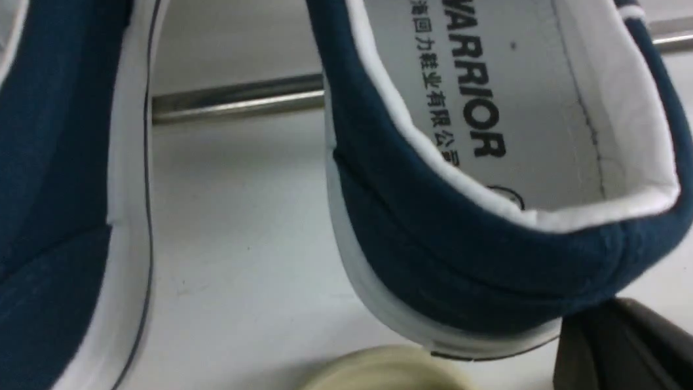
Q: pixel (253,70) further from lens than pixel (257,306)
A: Yes.
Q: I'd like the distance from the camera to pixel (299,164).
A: 9.7 inches.
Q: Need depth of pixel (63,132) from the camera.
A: 4.5 inches.
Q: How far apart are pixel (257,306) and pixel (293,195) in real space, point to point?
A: 1.8 inches.
